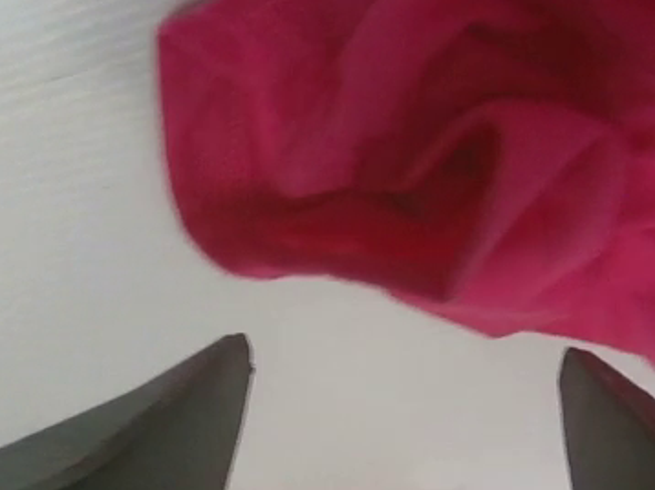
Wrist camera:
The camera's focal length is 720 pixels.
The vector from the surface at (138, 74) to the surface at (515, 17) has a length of 0.083 meters.
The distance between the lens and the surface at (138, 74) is 0.164 meters.
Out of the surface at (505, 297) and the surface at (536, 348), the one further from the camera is the surface at (536, 348).
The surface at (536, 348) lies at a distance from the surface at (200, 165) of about 0.148 meters.
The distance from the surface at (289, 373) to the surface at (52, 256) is 0.093 meters.
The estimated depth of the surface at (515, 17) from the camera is 0.141 meters.
